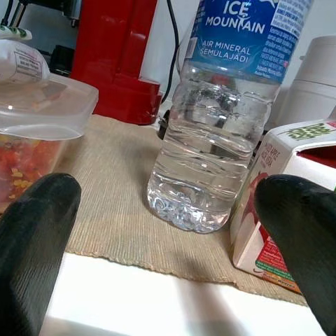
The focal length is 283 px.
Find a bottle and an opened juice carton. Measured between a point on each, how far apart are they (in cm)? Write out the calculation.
Bottle: at (227, 119), depth ≈ 15.5 cm
Opened juice carton: at (257, 240), depth ≈ 14.2 cm
Offset in the image plane ≈ 6.4 cm
Depth offset = 15.5 - 14.2 = 1.3 cm
Straight-line distance = √(offset in the image plane² + depth offset²) = √(6.4² + 1.3²) = 6.5 cm
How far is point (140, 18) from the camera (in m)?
0.399
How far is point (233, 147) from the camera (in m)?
0.160
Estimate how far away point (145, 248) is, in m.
0.150
